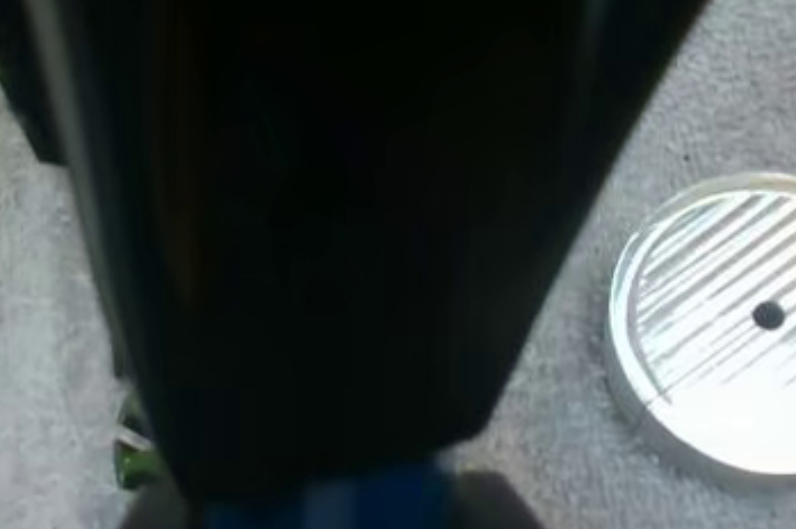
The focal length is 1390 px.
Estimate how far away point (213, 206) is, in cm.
6.1
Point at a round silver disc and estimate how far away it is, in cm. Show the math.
Location: (769, 324)
Opposite edges: (767, 174), (767, 479)
Size in the image = 479 - 174 = 305 px
True size: about 4.9 cm
Depth = focal length * true size / size in the image = 1390 * 4.9 / 305 = 22.3 cm
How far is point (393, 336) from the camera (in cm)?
6.8
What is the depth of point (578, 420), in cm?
24.7
